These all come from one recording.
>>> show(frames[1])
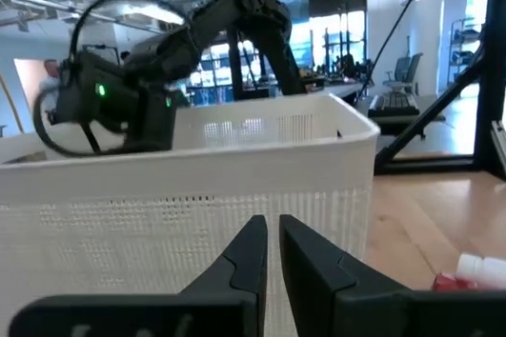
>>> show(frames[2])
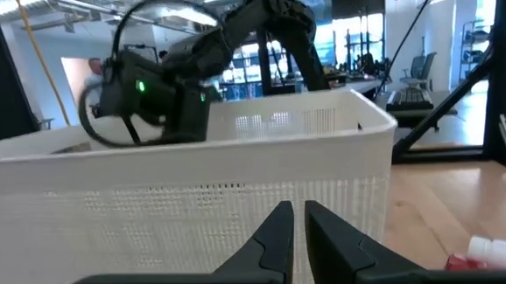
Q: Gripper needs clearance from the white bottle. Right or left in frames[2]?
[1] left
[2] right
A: [1]
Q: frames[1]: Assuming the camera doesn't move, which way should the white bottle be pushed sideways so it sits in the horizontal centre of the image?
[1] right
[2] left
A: [2]
